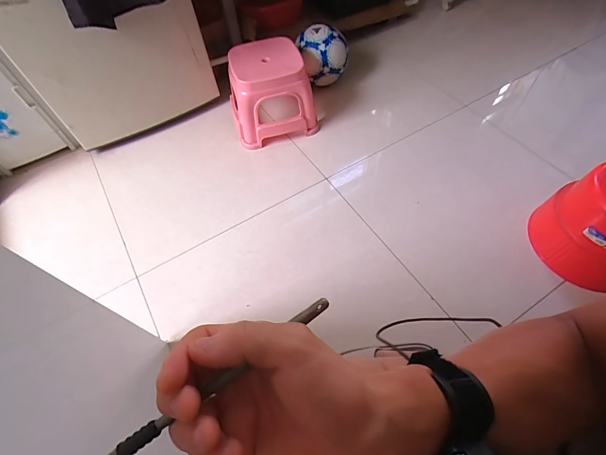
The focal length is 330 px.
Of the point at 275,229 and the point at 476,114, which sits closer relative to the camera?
the point at 275,229

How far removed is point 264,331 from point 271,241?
722 mm

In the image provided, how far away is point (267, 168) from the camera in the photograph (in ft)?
3.40

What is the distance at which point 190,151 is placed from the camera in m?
1.07

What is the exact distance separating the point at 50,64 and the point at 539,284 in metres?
1.35

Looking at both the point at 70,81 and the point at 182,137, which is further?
the point at 182,137

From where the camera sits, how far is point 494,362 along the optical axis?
248mm

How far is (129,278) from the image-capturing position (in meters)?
0.86

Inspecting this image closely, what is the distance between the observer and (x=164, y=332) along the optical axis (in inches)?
30.81

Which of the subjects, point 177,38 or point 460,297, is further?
point 177,38

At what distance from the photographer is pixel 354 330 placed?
0.75 m

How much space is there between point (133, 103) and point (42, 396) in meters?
0.86

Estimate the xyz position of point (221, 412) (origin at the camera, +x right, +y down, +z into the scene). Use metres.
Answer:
(-0.050, 0.114, 0.202)

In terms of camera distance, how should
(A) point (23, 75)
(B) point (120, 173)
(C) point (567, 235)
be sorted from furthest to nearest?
(B) point (120, 173), (A) point (23, 75), (C) point (567, 235)

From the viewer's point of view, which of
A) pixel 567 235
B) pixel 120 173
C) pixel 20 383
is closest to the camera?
pixel 20 383

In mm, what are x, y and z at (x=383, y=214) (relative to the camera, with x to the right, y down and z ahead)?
(227, -37, 929)

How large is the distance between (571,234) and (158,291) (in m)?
1.00

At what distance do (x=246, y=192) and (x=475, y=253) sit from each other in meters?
0.67

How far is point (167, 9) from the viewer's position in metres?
0.84

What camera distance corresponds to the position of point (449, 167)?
99.6 cm

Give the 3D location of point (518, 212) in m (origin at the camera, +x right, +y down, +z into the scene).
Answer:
(0.597, -0.040, 0.912)

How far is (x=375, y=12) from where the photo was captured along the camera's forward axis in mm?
1335

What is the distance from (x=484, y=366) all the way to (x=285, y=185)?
835 millimetres
